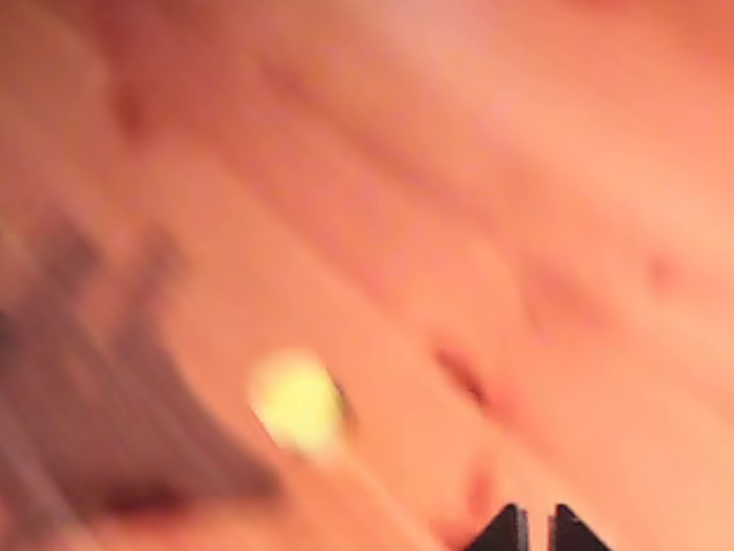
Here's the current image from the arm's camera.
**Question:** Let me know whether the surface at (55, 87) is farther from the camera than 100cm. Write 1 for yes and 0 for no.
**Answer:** 0

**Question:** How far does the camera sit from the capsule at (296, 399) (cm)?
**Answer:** It's roughly 43.6cm from the lens.

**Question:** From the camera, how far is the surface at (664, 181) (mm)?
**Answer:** The depth is 465mm.

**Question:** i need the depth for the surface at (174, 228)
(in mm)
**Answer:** The depth is 538mm.

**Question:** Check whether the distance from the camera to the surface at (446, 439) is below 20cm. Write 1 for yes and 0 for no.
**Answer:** 0

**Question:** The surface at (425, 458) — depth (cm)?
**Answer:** Its depth is about 42.3cm.

